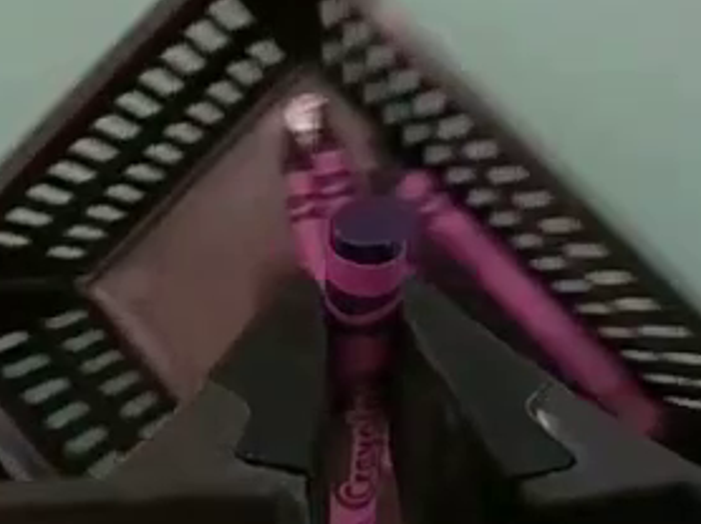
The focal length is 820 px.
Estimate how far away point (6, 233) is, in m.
0.164
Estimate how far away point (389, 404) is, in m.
0.102
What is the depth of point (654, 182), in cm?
18.5
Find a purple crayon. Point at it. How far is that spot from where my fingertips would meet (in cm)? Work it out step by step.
Where the fingertips would meet: pixel (357, 320), depth: about 11.0 cm
Purple crayon: pixel (573, 348), depth: about 17.5 cm
Forward = object depth - fingertip depth = 17.5 - 11.0 = 6.5 cm
Right of the fingertips: about 5.2 cm
Down from the fingertips: about 1.8 cm
Straight-line distance = sqrt(forward^2 + right^2 + down^2) = sqrt(6.5^2 + 5.2^2 + 1.8^2) = 8.5 cm
